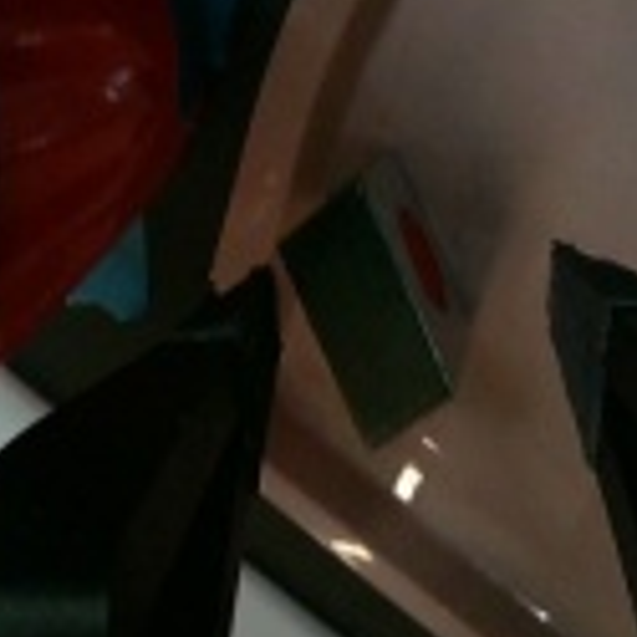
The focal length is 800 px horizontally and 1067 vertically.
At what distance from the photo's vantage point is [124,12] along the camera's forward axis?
14.6 centimetres

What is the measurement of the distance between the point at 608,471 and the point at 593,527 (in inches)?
3.61

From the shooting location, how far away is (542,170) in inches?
7.47

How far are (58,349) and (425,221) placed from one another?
111mm

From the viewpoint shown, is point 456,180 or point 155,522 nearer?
point 155,522

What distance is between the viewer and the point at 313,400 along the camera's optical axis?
21.7cm

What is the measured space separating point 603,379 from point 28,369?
6.87 inches

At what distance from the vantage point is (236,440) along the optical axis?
0.123 metres

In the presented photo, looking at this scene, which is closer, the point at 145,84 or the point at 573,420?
the point at 145,84

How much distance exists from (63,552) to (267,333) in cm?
6.6

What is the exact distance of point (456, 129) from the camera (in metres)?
0.192

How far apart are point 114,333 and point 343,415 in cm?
6.7

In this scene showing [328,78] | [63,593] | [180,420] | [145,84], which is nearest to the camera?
[63,593]

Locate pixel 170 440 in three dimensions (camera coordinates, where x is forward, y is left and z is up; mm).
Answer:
(92, 16, -10)

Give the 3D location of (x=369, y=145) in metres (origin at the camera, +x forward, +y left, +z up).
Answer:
(0.199, -0.013, 0.033)

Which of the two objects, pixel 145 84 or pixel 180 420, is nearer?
pixel 180 420

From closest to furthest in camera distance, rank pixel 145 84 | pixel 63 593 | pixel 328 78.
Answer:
1. pixel 63 593
2. pixel 145 84
3. pixel 328 78

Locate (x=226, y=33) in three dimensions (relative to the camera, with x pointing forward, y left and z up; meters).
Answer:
(0.201, 0.023, 0.055)

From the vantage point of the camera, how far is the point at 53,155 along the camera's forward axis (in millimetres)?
125

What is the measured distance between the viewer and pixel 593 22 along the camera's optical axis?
0.587ft

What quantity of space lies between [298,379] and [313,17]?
2.87 inches

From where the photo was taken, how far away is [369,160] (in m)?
0.199

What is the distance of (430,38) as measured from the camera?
7.45 inches
